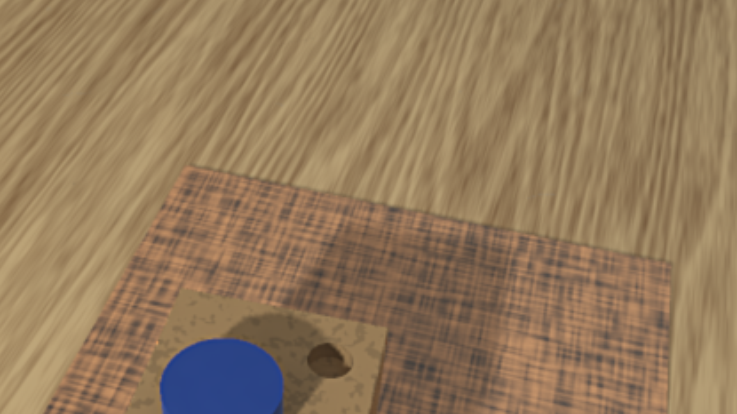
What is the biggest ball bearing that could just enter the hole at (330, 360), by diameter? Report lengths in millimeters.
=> 14
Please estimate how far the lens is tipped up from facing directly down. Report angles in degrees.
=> 49
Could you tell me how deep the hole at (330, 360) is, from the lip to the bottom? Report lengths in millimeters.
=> 7
